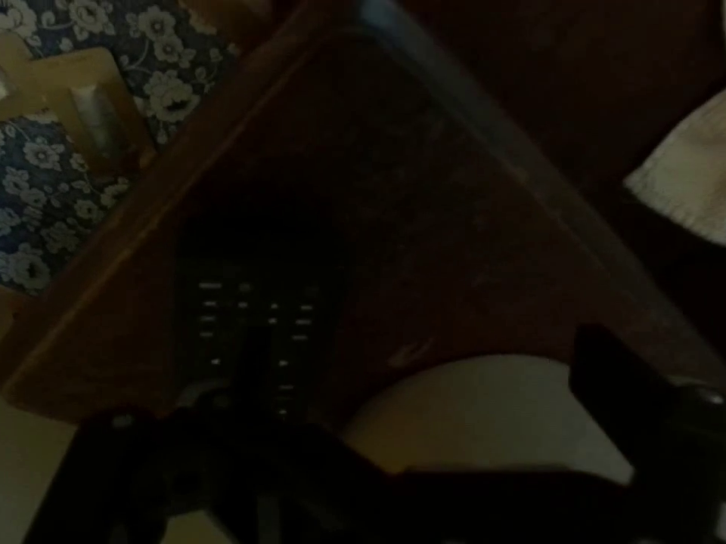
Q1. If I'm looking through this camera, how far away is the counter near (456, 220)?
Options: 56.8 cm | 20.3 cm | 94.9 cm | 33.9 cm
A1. 20.3 cm

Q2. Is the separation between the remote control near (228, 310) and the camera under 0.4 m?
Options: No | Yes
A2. Yes

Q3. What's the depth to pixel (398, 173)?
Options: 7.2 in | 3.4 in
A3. 7.2 in

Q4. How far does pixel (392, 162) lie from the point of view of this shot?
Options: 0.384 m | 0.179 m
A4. 0.179 m

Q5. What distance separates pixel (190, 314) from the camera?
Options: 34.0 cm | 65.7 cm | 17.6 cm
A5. 17.6 cm

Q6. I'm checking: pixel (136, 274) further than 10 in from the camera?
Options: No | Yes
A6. No

